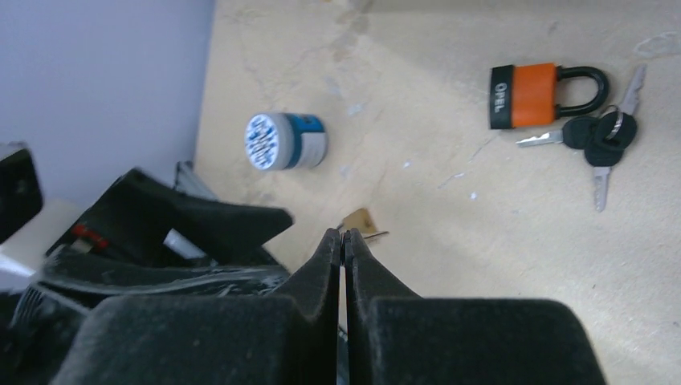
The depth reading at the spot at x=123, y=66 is 52 centimeters.
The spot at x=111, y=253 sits 21 centimeters from the camera.
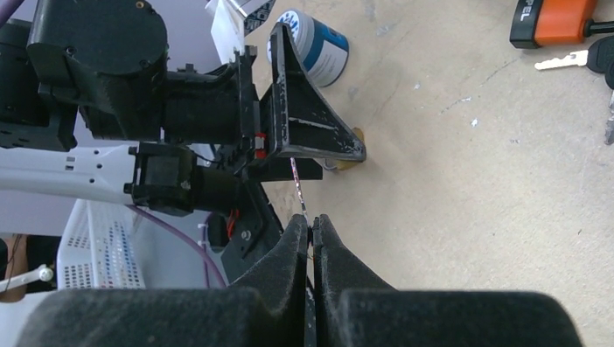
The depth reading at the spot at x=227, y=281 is 53 centimeters.
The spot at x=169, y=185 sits 45 centimeters from the camera.
